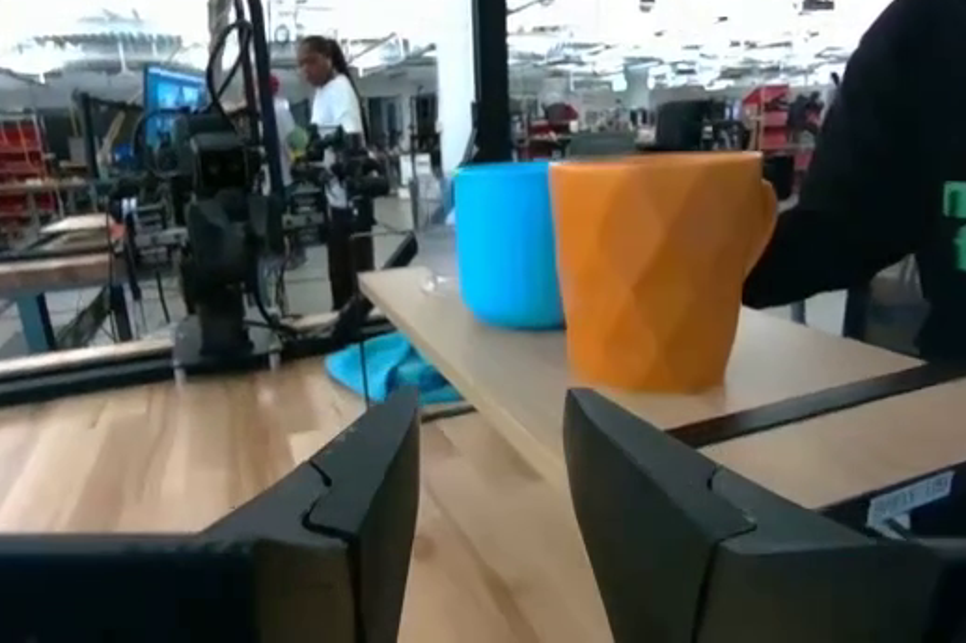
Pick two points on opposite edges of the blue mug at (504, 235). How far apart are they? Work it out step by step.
Real size ~ 9.2 cm
Opposite edges: (498, 163), (512, 326)
Apparent size = sqrt((512 - 498)**2 + (326 - 163)**2) = 164 px
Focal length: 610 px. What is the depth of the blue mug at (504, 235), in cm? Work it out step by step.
Depth = focal length * real size / apparent size = 610 * 9.2 / 164 = 34.2 cm
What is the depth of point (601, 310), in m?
0.258
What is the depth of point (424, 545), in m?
0.409
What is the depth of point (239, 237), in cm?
62.4
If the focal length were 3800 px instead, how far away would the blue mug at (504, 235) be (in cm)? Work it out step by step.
Depth = focal length * real size / apparent size = 3800 * 9.2 / 164 = 213.2 cm
